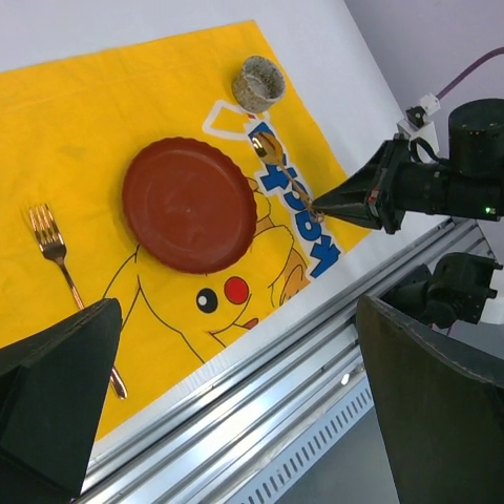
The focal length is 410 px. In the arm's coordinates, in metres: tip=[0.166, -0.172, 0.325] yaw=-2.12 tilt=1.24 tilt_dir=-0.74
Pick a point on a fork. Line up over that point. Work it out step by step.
Fork: pixel (61, 264)
Going straight down, the gripper lands at: (91, 358)
Gap right in the image ~ -0.040 m
Gap up in the image ~ 0.094 m
Image right, in the arm's axes = (cos(yaw), sin(yaw)) = (cos(-2.12), sin(-2.12)) = (-0.522, -0.853)
Image up, in the arm's axes = (-sin(yaw), cos(yaw)) = (0.853, -0.522)
Move = gap right * image right + gap up * image up = -0.040 * (-0.522, -0.853) + 0.094 * (0.853, -0.522) = (0.101, -0.015) m
Target = tip + move = (0.166, -0.172) + (0.101, -0.015) = (0.267, -0.187) m
Length of the move = sqrt(0.101**2 + (-0.015)**2) = 0.102 m
Lined up to begin with (within 0.02 m)? 0.102 >= 0.02, so no
